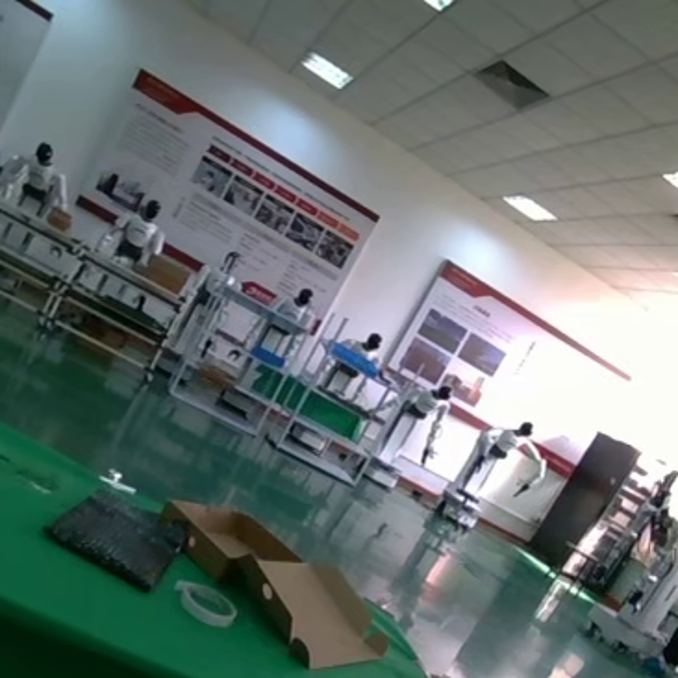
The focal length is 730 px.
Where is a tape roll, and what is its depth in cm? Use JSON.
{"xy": [208, 606], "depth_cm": 106.7}
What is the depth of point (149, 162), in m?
7.360
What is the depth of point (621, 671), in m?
5.678
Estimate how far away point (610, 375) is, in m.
8.202
